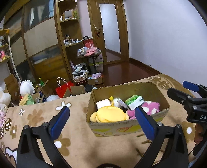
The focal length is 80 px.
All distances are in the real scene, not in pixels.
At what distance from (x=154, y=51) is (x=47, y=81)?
1886mm

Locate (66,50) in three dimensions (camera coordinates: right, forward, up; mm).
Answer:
(-575, 1099, 533)

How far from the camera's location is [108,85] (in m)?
1.285

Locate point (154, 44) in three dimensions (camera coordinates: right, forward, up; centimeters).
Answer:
(96.4, 110.4, 75.0)

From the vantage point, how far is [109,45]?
1.829 meters

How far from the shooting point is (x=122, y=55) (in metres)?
2.002

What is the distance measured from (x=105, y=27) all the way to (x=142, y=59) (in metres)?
1.170

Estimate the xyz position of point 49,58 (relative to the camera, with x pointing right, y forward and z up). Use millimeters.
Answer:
(-921, 1104, 455)

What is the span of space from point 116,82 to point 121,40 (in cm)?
117.8

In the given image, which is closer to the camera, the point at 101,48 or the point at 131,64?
the point at 101,48

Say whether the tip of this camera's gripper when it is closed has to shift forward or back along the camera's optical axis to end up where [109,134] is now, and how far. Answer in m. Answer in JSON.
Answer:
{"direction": "forward", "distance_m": 0.089}

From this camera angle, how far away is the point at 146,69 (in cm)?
157.8

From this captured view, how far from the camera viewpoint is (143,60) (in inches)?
63.26

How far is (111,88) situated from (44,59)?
4.594 feet

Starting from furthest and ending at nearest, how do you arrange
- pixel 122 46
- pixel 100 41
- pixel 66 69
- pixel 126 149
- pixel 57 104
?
pixel 122 46 → pixel 100 41 → pixel 66 69 → pixel 57 104 → pixel 126 149

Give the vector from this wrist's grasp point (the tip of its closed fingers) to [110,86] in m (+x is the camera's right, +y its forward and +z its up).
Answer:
(0.028, 0.157, 0.027)

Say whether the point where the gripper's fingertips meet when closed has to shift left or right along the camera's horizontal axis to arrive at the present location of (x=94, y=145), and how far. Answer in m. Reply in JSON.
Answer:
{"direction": "left", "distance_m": 0.025}

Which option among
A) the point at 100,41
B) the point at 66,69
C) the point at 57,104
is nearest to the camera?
the point at 57,104

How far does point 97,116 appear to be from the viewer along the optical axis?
19.6 centimetres

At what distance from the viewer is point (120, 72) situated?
1638mm

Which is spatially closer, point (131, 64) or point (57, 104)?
point (57, 104)

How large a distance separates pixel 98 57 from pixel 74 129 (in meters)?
1.354

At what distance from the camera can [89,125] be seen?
7.13 inches

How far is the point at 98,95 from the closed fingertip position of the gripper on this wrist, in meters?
0.177

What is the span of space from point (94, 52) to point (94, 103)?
0.932 m

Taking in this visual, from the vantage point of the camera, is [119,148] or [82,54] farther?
[82,54]

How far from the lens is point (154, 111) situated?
0.187 meters
